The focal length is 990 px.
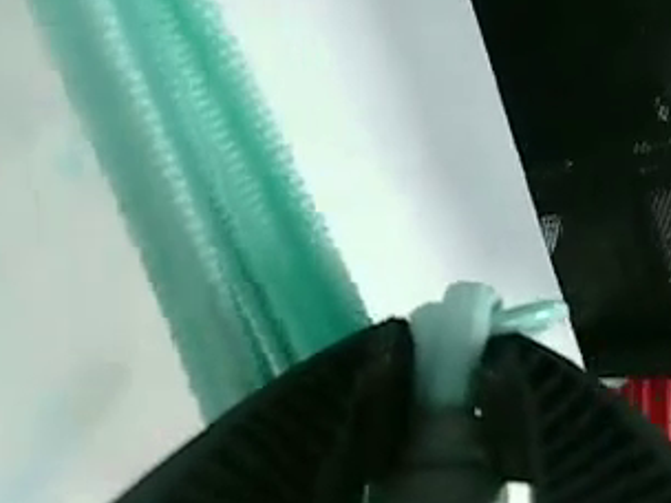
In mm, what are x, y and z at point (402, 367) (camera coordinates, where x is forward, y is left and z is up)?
(128, -9, -15)

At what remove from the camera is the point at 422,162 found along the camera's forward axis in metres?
0.449

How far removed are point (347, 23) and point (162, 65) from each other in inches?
11.96

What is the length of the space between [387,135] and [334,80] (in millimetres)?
38

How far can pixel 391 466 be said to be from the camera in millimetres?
126

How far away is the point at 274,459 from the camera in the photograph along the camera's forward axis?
10.3cm

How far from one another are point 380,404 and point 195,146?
41 mm

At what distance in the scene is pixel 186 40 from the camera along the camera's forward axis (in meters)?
0.133

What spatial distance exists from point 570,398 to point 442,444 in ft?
0.065

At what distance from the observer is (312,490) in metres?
0.100

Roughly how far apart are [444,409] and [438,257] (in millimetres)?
321

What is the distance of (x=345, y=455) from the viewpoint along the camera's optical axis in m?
0.108

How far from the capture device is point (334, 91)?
16.15 inches

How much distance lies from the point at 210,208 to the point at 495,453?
0.160ft

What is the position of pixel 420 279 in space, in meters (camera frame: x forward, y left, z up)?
(0.433, -0.037, -0.012)

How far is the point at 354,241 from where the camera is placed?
403 millimetres

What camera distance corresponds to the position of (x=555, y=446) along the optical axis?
0.105 meters

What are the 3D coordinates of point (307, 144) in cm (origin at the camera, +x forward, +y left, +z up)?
(39.1, 1.1, 4.2)
